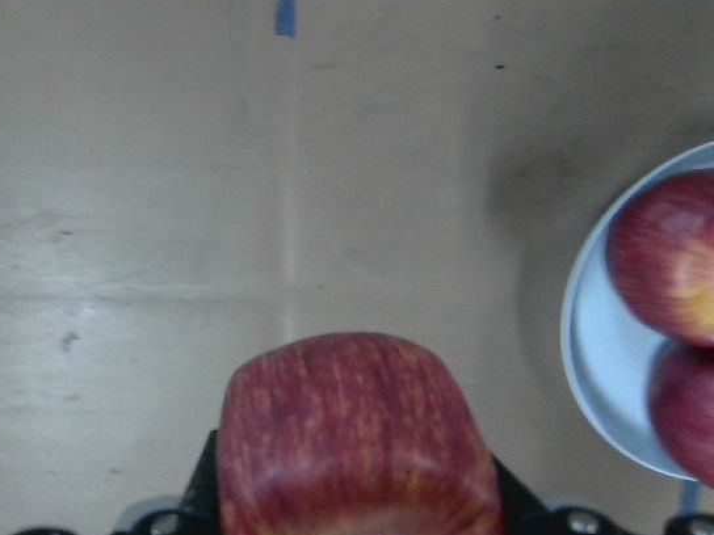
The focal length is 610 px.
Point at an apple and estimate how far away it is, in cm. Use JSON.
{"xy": [351, 453], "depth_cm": 10.8}
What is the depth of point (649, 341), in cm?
31.9
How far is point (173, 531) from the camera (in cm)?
10.8
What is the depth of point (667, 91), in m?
0.303
